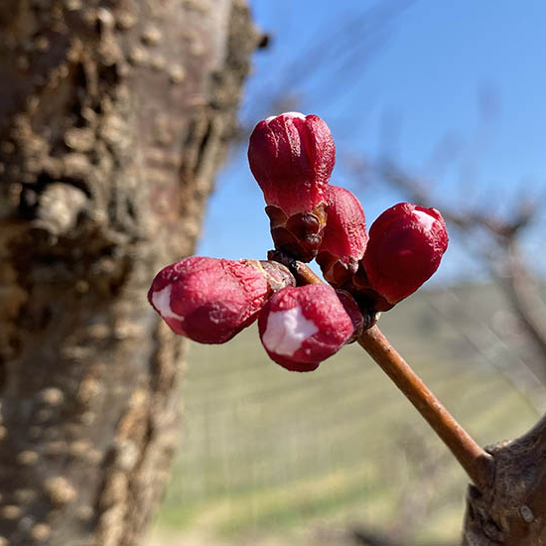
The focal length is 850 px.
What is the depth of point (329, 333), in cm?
7.1
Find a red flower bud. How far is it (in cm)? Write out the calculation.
Location: (293, 178)
Edges: (287, 112), (300, 259)
Apparent size = √((300 − 287)² + (259 − 112)²) = 148 px
Real size ≈ 1.4 cm
Distance = focal length × real size ÷ apparent size = 850 × 1.4 ÷ 148 = 8.0 cm
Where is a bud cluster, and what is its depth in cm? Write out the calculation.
Location: (305, 238)
Edges: (174, 330), (436, 209)
Apparent size = √((436 − 174)² + (330 − 209)²) = 289 px
Real size ≈ 2.6 cm
Distance = focal length × real size ÷ apparent size = 850 × 2.6 ÷ 289 = 7.6 cm
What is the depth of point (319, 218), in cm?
8.2
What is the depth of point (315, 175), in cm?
8.3
